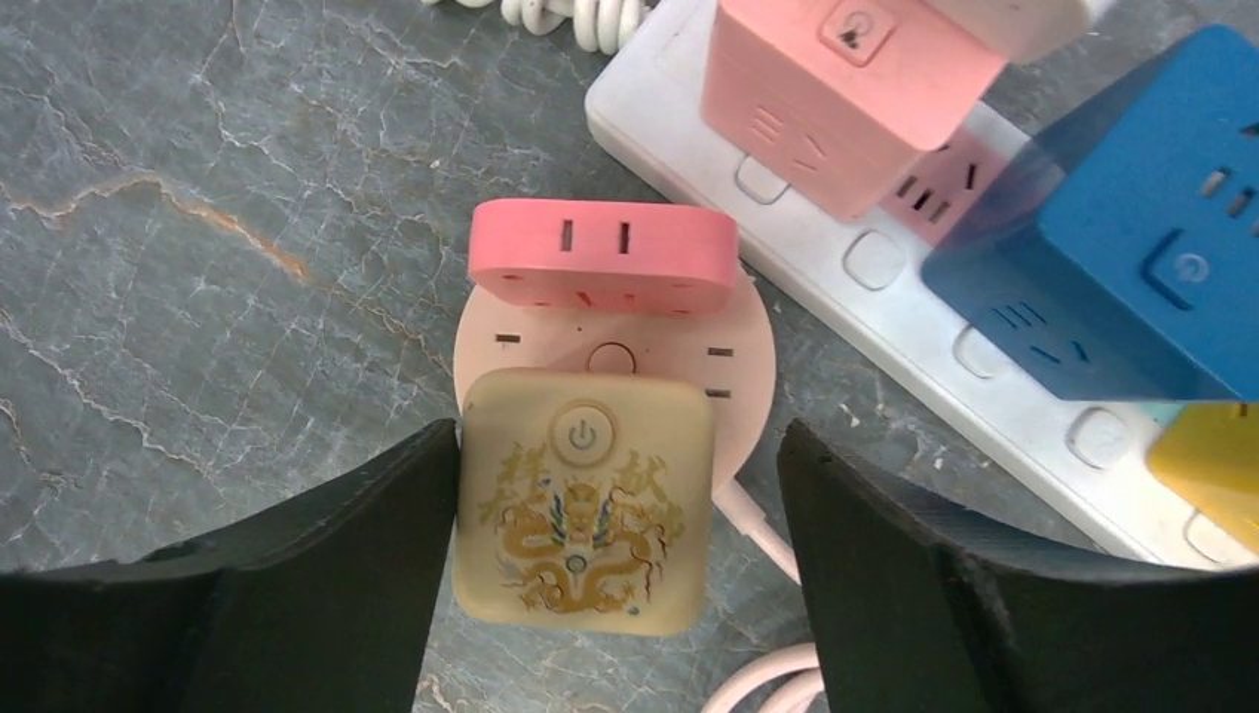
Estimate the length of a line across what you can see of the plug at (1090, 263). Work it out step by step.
Real size ~ 7.6 cm
Edges: (1090, 100), (1090, 400)
Apparent size = 400 - 100 = 300 px
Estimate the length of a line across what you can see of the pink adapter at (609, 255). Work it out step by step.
Real size ~ 6.1 cm
Edges: (469, 246), (737, 264)
Apparent size = sqrt((737 - 469)**2 + (264 - 246)**2) = 269 px
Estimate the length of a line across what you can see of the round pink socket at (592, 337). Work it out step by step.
Real size ~ 9.8 cm
Edges: (470, 299), (773, 395)
Apparent size = sqrt((773 - 470)**2 + (395 - 299)**2) = 318 px
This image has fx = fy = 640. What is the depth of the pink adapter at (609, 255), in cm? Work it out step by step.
Distance from the camera = focal length * real size / apparent size = 640 * 6.1 / 269 = 14.5 cm
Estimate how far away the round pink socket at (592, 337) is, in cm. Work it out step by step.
Distance from the camera = focal length * real size / apparent size = 640 * 9.8 / 318 = 19.7 cm
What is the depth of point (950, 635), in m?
0.071
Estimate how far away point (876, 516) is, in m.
0.091
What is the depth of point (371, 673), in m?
0.097
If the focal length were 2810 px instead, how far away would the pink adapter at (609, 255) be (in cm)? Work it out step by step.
Distance from the camera = focal length * real size / apparent size = 2810 * 6.1 / 269 = 63.7 cm
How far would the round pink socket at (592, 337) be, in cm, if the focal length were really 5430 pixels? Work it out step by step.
Distance from the camera = focal length * real size / apparent size = 5430 * 9.8 / 318 = 167.3 cm
